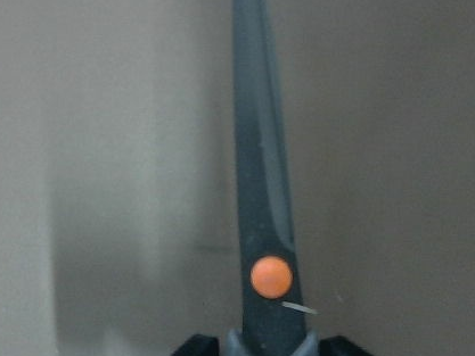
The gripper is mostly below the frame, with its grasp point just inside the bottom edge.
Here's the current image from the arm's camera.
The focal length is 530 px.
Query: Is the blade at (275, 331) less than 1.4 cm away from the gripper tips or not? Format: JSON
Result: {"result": false}
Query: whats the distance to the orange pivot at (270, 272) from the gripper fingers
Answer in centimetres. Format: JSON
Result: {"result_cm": 4.3}
